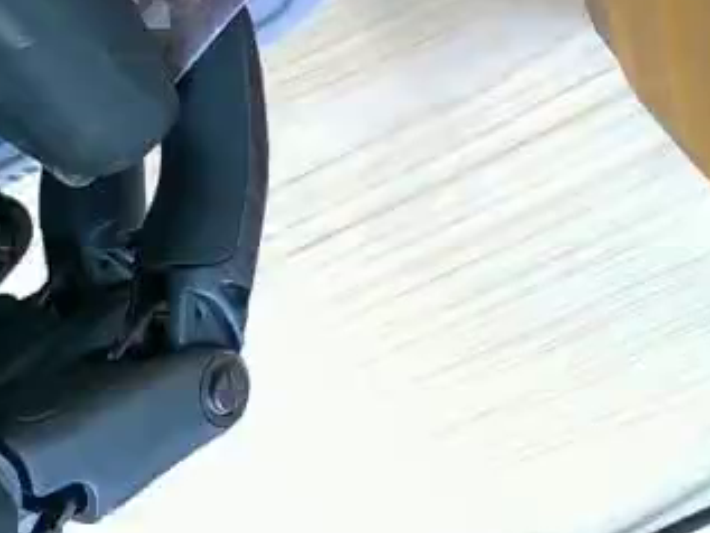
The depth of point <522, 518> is 35.0 centimetres.
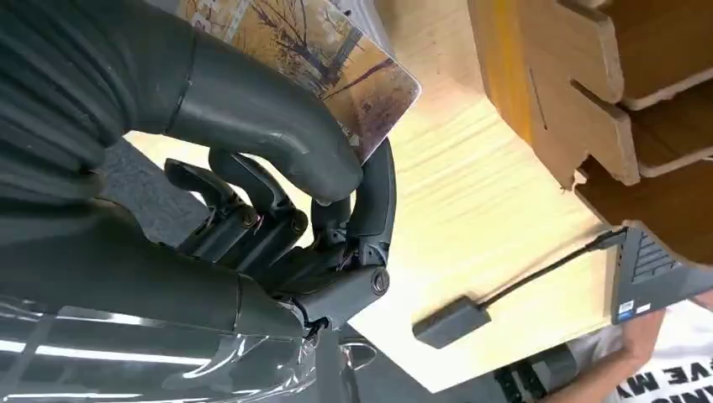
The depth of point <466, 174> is 25.2 centimetres.
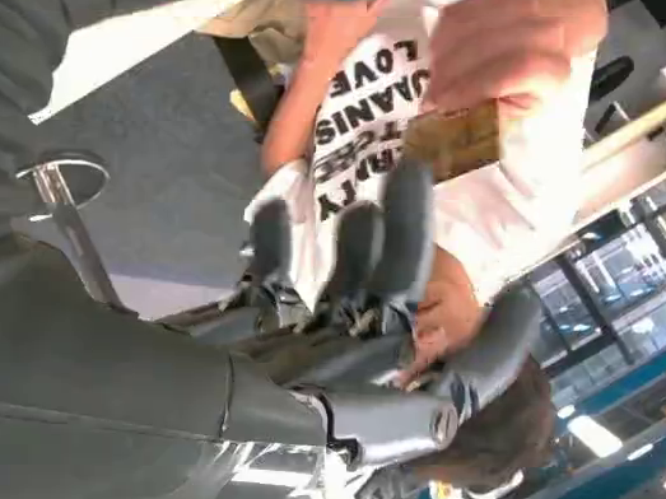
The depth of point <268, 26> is 81.0 centimetres.
